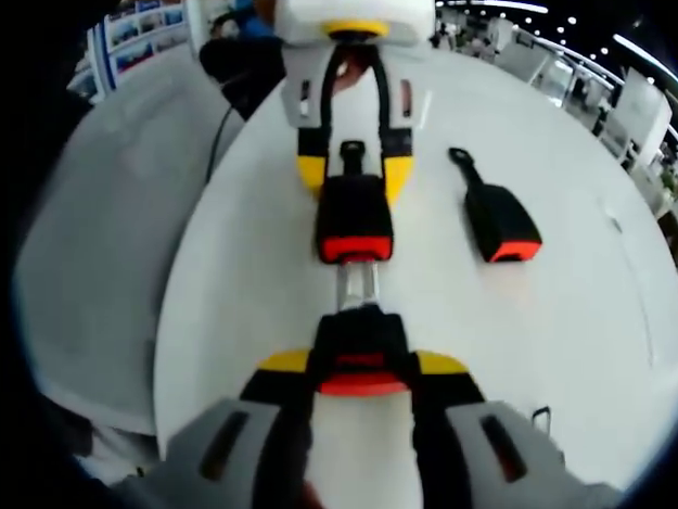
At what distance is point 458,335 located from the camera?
0.436ft

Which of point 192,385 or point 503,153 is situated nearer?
point 192,385

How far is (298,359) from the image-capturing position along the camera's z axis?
0.320 ft

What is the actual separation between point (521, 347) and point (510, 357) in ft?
0.044

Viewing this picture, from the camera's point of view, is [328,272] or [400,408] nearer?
[400,408]

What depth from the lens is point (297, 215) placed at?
0.644 feet

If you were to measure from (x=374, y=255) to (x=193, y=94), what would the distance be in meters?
0.315

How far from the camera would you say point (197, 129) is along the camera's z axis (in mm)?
230

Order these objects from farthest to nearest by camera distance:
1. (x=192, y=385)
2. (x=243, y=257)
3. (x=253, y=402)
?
(x=243, y=257) → (x=192, y=385) → (x=253, y=402)

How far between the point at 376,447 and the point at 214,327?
139 millimetres

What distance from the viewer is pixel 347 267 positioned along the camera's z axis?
0.480ft

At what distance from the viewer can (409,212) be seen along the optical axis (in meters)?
0.190

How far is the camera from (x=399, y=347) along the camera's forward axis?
4.27 inches

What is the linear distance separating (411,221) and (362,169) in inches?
3.13

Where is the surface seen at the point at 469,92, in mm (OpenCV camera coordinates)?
(317, -404, 395)

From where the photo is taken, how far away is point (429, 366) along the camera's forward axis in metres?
0.089

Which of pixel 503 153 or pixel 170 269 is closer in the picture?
pixel 170 269

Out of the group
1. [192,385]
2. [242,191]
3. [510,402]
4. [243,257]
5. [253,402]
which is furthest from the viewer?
[242,191]

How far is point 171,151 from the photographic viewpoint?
0.634ft

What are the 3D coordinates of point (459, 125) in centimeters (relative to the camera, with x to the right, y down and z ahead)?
(18.6, -20.3, 28.2)

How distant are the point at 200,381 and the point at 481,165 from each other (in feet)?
1.161

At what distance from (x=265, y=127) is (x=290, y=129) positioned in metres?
0.049

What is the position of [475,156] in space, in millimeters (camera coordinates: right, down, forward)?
(172, -125, 236)
